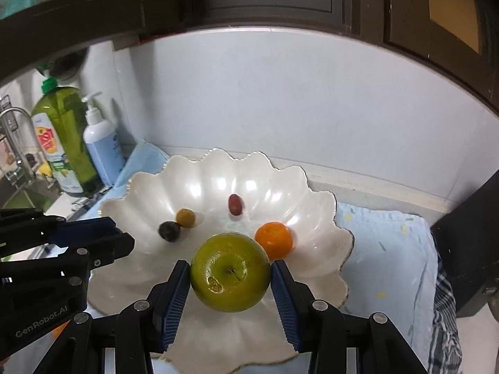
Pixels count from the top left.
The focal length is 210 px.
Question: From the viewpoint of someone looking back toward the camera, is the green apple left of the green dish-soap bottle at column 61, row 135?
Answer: yes

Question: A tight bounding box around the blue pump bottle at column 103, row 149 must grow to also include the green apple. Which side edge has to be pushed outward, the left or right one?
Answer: right

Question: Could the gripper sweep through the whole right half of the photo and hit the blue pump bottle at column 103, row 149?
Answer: no

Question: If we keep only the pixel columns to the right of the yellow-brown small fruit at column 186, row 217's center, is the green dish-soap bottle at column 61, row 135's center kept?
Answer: no

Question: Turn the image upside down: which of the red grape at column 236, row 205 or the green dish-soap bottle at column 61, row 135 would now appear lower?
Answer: the green dish-soap bottle

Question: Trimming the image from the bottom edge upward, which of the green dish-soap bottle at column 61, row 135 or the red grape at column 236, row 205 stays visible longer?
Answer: the green dish-soap bottle

